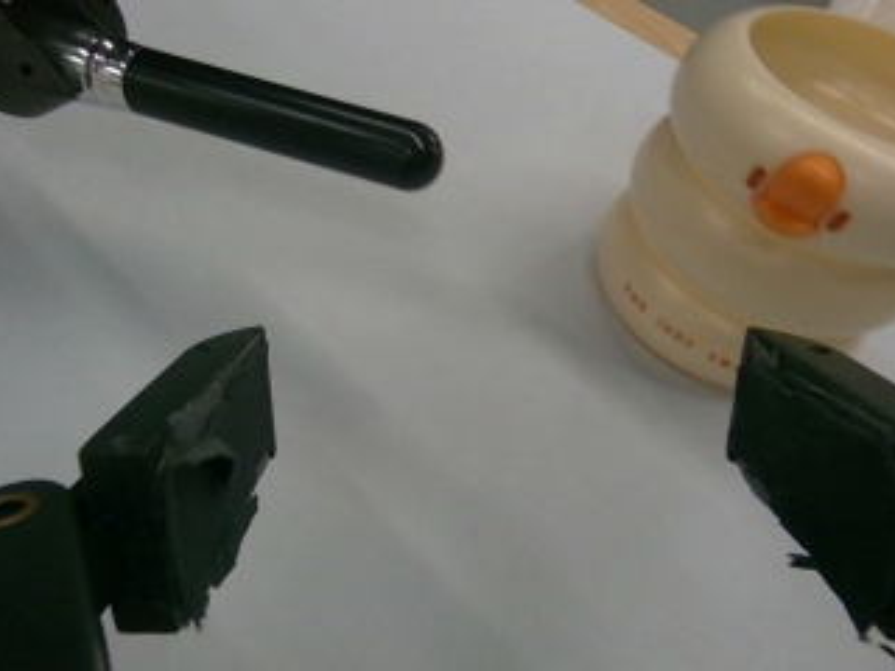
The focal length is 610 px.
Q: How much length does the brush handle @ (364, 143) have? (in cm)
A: It comes to about 8.0 centimeters.
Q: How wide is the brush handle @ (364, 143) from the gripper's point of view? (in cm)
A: My estimate is 1.4 centimeters.
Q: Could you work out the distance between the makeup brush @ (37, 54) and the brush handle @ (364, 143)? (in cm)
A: They're about 8.0 centimeters apart.
